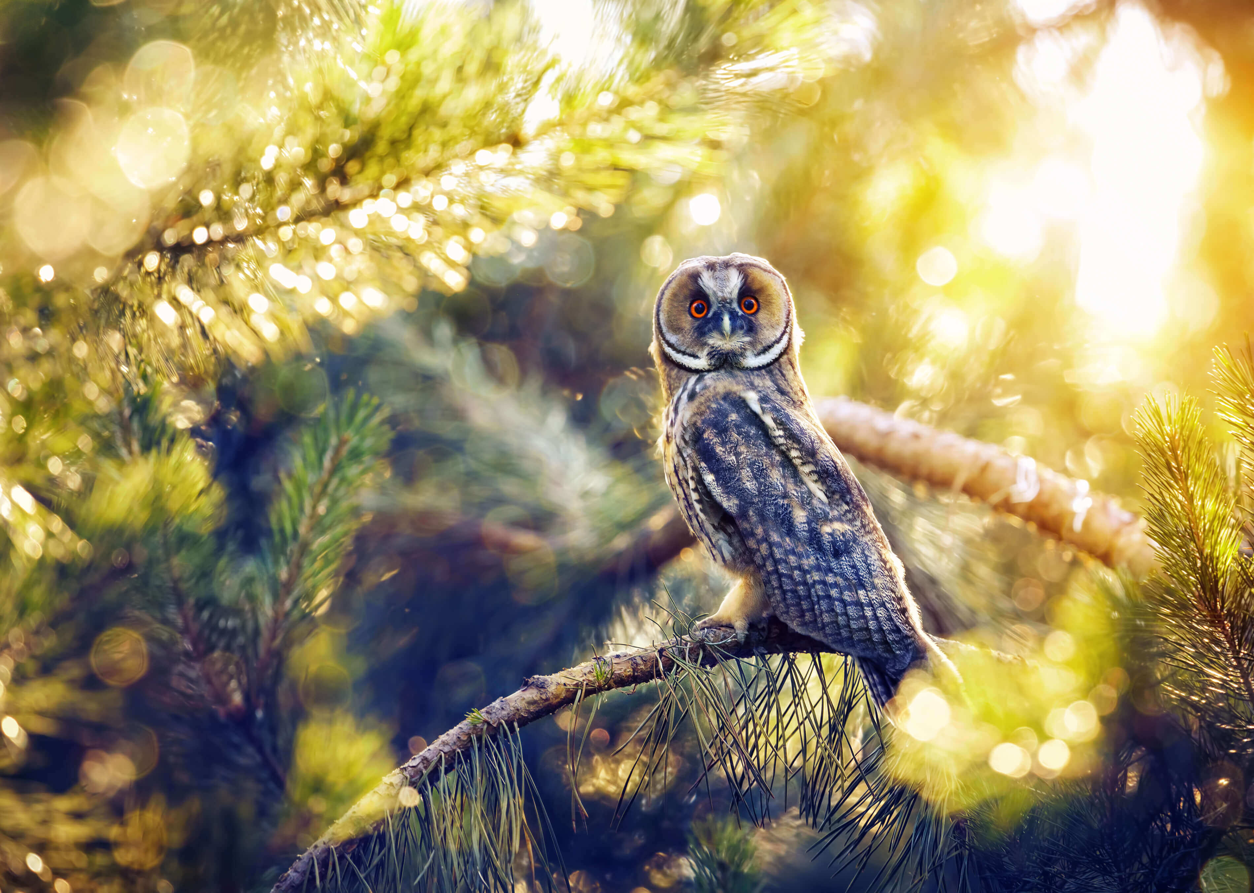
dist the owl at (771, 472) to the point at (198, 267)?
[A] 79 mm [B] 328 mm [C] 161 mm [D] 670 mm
B
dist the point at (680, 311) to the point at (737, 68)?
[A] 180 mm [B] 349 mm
A
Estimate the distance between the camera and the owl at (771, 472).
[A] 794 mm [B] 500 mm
B
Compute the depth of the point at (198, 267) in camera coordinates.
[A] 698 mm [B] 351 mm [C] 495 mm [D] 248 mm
B
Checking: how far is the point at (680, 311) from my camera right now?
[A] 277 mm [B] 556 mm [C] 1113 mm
B
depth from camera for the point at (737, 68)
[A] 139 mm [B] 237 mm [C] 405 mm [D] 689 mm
C
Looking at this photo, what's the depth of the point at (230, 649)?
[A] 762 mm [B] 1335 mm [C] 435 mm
C
